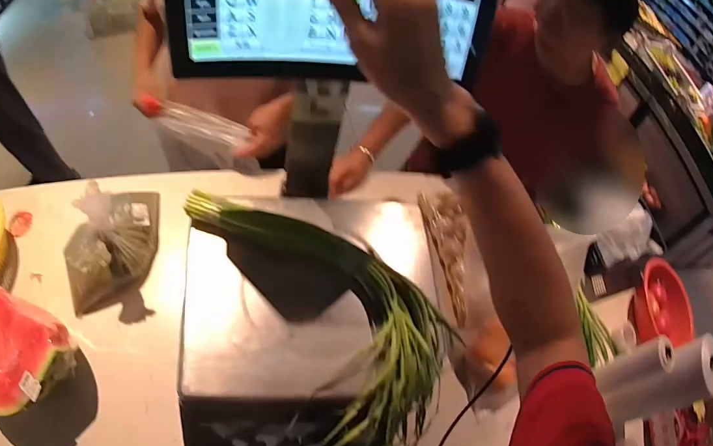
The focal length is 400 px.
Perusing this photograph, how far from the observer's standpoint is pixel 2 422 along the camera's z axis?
412mm

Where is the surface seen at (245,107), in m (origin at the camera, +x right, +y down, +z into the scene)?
(-0.224, -0.251, 0.808)

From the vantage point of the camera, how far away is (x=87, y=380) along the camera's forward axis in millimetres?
498

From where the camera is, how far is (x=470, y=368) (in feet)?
2.176

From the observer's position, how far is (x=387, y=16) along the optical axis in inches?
8.99

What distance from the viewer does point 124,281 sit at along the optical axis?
58.4 centimetres

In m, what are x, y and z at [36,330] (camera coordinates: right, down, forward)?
(-0.445, 0.143, 0.417)

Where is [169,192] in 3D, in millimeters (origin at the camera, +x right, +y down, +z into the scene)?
(-365, -68, 734)

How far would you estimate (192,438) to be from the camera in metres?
0.439

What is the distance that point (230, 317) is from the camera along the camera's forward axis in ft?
1.545

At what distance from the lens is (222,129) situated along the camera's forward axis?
792 millimetres

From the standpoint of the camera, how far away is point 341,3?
0.236 m
